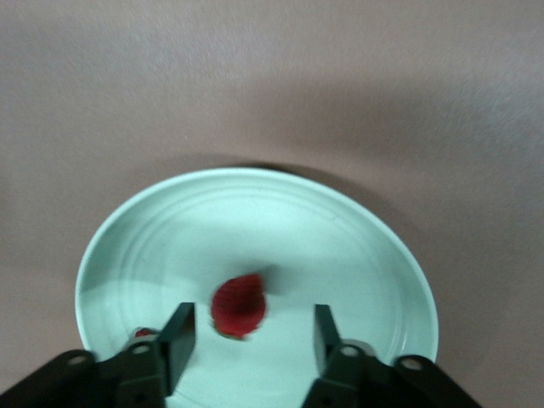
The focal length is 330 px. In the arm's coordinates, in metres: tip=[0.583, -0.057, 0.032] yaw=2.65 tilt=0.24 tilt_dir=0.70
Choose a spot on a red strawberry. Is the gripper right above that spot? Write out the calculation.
Red strawberry: pixel (239, 305)
Going straight down, the gripper lands at: (256, 321)
Error right in the image ≈ -0.010 m
Error up in the image ≈ 0.008 m
Image right, in the arm's axes = (cos(yaw), sin(yaw)) = (cos(2.65), sin(2.65)) = (-0.882, 0.472)
Image up, in the arm's axes = (-sin(yaw), cos(yaw)) = (-0.472, -0.882)
Move = error right × image right + error up × image up = -0.010 × (-0.882, 0.472) + 0.008 × (-0.472, -0.882) = (0.005, -0.012) m
Goal = tip + move = (0.583, -0.057) + (0.005, -0.012) = (0.588, -0.069) m
Length of the move = √(0.005² + (-0.012)²) = 0.013 m
Lined up (within 0.02 m)? 0.013 < 0.02, so yes
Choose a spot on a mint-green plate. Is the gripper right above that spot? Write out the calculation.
Mint-green plate: pixel (197, 229)
Going straight down, the gripper lands at: (256, 321)
Error right in the image ≈ -0.036 m
Error up in the image ≈ 0.042 m
Image right, in the arm's axes = (cos(yaw), sin(yaw)) = (cos(2.65), sin(2.65)) = (-0.882, 0.472)
Image up, in the arm's axes = (-sin(yaw), cos(yaw)) = (-0.472, -0.882)
Move = error right × image right + error up × image up = -0.036 × (-0.882, 0.472) + 0.042 × (-0.472, -0.882) = (0.012, -0.054) m
Goal = tip + move = (0.583, -0.057) + (0.012, -0.054) = (0.595, -0.111) m
Length of the move = √(0.012² + (-0.054)²) = 0.055 m
Lined up (within 0.02 m)? 0.055 ≥ 0.02, so no
